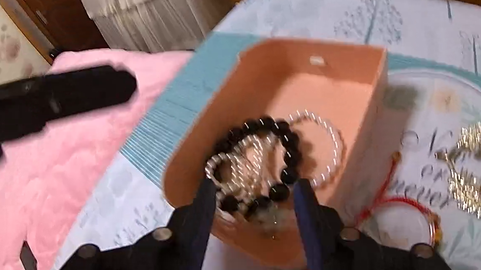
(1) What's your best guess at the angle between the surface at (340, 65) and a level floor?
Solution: about 86 degrees
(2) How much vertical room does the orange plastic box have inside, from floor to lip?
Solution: about 0.045 m
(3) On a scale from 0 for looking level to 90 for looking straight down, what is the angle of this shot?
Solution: about 48 degrees
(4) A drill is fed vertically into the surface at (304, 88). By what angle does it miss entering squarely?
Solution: about 2 degrees
